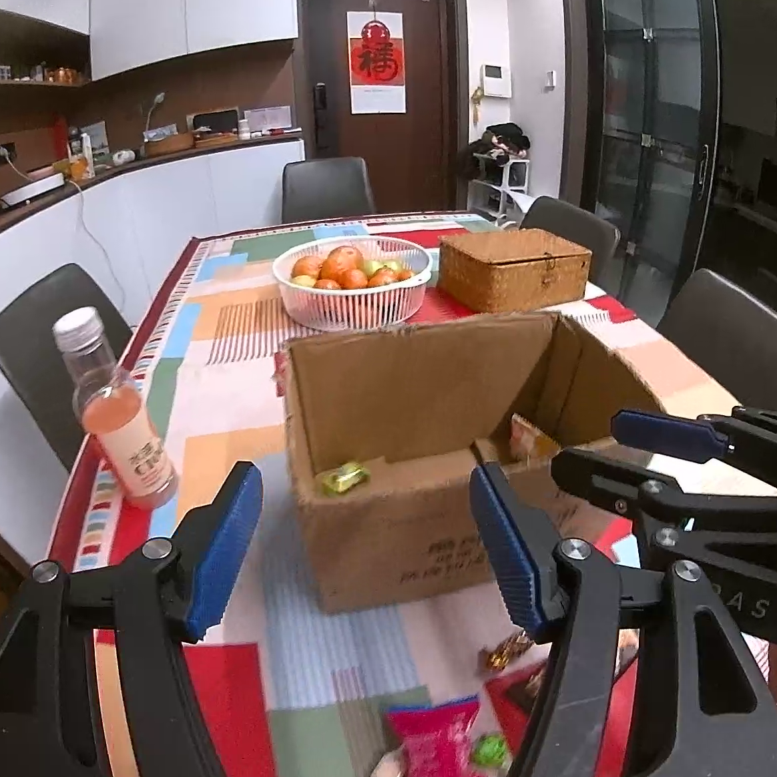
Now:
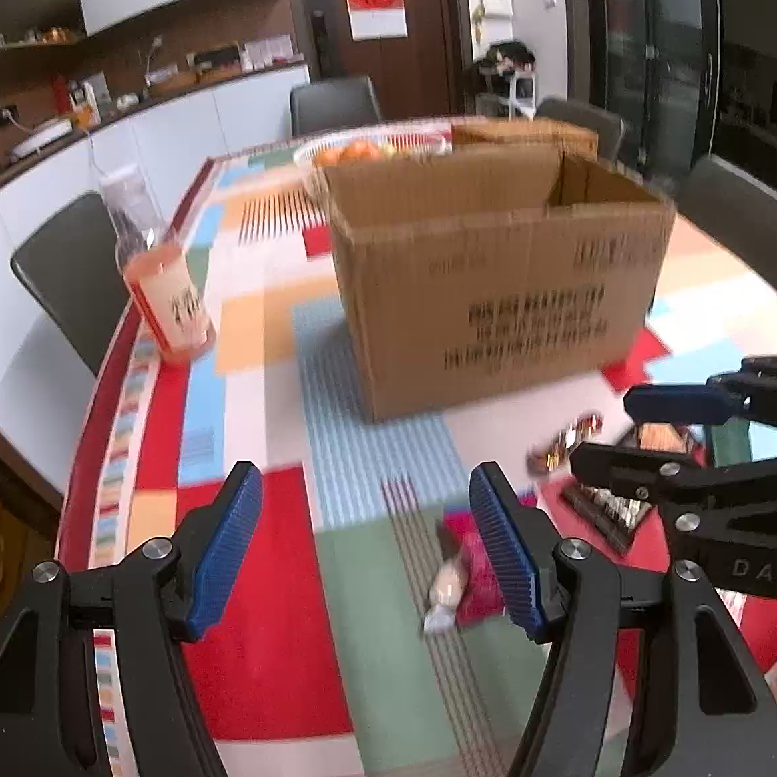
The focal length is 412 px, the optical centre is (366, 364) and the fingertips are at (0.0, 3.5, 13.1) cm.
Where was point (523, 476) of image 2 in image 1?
[470, 676]
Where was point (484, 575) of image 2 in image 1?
[420, 770]
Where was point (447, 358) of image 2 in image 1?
[404, 576]
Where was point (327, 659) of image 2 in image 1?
out of view
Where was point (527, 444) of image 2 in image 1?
[479, 641]
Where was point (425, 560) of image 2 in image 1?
[370, 746]
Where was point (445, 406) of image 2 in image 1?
[401, 601]
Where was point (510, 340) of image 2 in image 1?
[471, 558]
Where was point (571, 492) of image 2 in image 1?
[515, 691]
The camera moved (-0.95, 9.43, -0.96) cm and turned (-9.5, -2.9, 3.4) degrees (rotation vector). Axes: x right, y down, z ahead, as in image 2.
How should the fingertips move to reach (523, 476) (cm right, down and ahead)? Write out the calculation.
In image 1: (470, 676)
Lens distortion: too large to triangulate
Depth by eye ≈ 25.6 cm
Right of the camera ≈ 10.6 cm
Down from the camera ≈ 7.5 cm
Offset = (right, down, depth) − fingertips = (10.6, 7.5, 25.6) − (0.0, 3.5, 13.1) = (10.6, 4.0, 12.5) cm
Between the fingers? no
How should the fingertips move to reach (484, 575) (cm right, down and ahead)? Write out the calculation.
In image 1: (420, 770)
Lens distortion: too large to triangulate
Depth by eye ≈ 19.1 cm
Right of the camera ≈ 6.3 cm
Down from the camera ≈ 11.2 cm
Offset = (right, down, depth) − fingertips = (6.3, 11.2, 19.1) − (0.0, 3.5, 13.1) = (6.3, 7.7, 6.0) cm
Between the fingers? no
